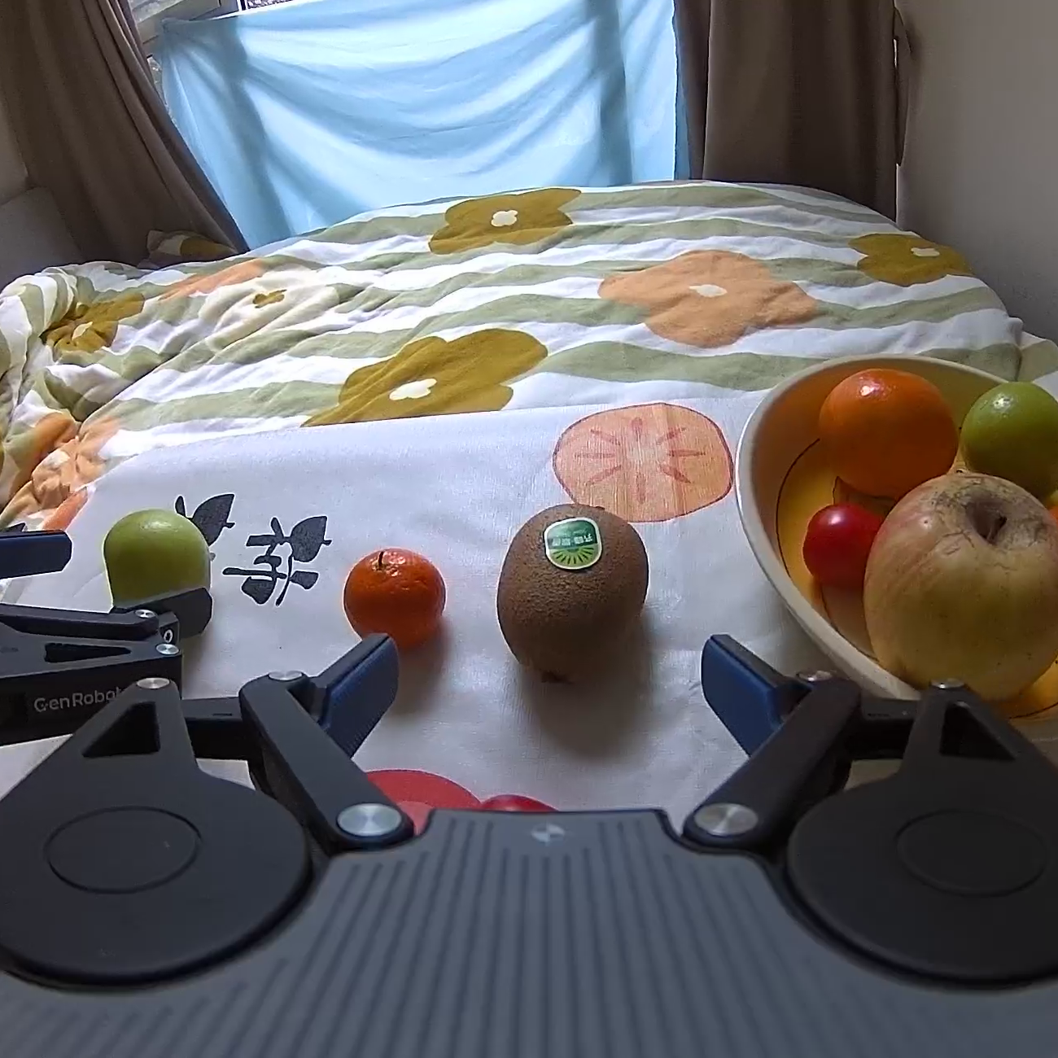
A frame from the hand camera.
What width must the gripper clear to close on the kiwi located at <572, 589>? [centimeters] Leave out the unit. 4.7
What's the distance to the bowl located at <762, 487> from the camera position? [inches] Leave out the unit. 8.6
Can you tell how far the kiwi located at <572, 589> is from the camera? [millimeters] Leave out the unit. 185
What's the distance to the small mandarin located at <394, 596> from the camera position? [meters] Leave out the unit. 0.203
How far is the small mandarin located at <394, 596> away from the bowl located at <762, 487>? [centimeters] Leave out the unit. 14.0
